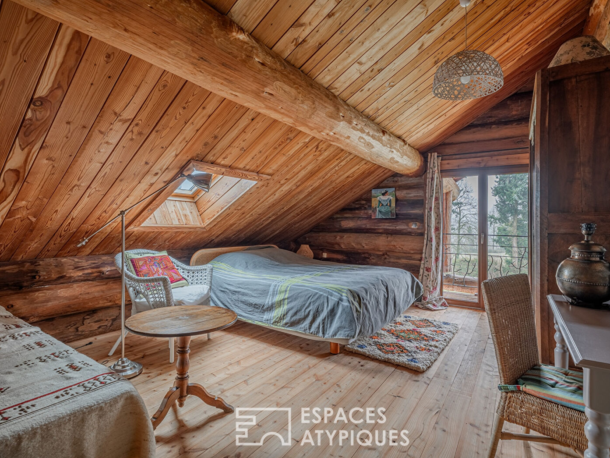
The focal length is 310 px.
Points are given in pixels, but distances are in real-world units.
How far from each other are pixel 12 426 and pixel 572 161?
277 cm

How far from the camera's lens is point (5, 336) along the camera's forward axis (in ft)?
5.78

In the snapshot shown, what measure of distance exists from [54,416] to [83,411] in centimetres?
8

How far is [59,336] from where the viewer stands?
3012mm

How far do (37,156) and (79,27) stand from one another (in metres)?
1.02

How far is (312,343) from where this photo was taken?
3.04 m

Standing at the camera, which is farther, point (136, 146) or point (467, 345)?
point (467, 345)

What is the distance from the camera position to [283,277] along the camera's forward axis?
130 inches

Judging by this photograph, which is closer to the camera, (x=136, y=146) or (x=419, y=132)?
(x=136, y=146)

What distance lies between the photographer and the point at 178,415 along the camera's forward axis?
6.25ft

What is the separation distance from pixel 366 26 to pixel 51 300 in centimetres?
342

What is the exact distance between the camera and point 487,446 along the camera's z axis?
1.58m

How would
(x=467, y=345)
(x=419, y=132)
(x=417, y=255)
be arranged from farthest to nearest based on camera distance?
(x=417, y=255) > (x=419, y=132) > (x=467, y=345)

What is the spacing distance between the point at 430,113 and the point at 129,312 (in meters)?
3.91

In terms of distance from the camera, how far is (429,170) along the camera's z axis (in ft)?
14.3

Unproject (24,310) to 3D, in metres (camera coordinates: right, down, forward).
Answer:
(-2.36, 0.69, 2.80)

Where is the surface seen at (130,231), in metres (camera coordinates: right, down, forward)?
(-1.72, 0.03, 3.23)

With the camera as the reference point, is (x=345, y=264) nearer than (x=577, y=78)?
No

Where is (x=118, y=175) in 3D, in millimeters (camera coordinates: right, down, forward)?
(-1371, -397, 2402)

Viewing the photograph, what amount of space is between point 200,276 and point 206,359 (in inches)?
40.1

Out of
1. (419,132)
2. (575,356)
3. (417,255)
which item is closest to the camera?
(575,356)

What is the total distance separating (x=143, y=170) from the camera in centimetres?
248

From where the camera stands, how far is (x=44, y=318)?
2.92m
